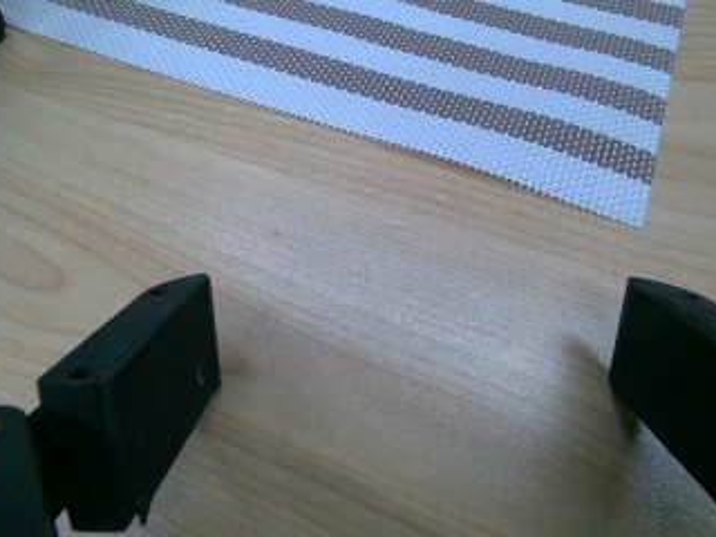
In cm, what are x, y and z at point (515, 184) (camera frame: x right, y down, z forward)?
(4.1, -2.2, 12.4)

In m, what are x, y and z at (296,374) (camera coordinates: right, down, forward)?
(-0.013, 0.022, 0.102)

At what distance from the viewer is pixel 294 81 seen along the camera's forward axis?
14.3 centimetres

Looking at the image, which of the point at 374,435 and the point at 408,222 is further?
the point at 408,222

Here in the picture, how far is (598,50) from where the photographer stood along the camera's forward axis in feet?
0.48

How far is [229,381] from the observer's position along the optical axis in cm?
10.2

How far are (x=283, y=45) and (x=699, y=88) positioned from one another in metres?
0.13

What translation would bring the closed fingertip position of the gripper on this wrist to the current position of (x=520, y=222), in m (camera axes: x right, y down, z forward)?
(0.028, -0.018, 0.007)

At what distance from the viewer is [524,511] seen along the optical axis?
8.9 cm

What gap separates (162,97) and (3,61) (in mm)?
54

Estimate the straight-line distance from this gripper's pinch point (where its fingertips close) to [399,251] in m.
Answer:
0.01

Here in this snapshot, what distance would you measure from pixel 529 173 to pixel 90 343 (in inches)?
4.18

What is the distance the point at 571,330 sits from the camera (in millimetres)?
105

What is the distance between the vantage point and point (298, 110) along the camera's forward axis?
0.452 ft

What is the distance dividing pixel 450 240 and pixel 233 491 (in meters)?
0.07

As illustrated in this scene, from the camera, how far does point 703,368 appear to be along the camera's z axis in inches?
2.61

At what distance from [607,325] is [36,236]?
0.446 ft

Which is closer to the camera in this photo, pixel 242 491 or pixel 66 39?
pixel 242 491

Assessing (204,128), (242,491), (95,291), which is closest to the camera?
(242,491)

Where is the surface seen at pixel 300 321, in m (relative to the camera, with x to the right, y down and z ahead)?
(-0.012, 0.012, 0.108)

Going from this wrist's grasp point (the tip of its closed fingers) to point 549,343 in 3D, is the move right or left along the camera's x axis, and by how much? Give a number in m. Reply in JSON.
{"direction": "right", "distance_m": 0.029}

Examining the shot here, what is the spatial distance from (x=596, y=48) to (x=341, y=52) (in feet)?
0.26

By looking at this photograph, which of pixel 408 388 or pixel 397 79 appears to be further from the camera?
pixel 397 79

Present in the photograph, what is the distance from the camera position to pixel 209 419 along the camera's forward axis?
0.10 metres

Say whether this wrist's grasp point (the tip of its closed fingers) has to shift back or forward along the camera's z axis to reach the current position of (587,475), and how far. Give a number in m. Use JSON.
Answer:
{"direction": "back", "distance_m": 0.021}

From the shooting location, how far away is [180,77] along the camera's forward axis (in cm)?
14.5

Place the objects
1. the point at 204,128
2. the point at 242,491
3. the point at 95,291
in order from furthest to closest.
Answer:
the point at 204,128
the point at 95,291
the point at 242,491
